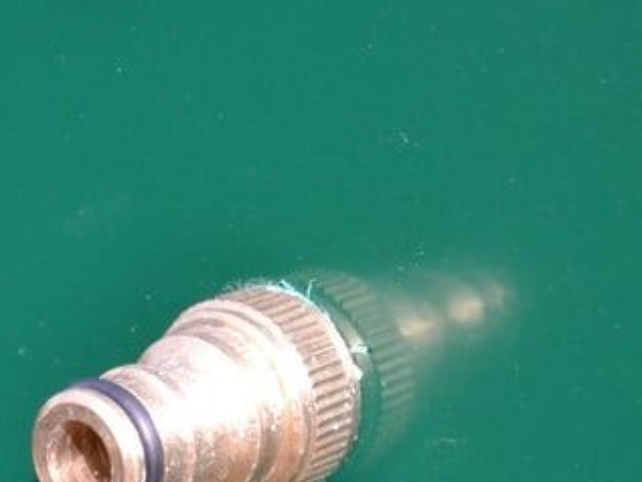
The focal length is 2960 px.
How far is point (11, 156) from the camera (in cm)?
37.1
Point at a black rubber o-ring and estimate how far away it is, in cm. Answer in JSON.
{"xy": [142, 432], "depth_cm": 32.3}
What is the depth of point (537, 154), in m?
0.325
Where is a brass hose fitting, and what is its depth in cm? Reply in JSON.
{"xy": [205, 416], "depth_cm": 33.0}
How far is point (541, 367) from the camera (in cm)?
33.0
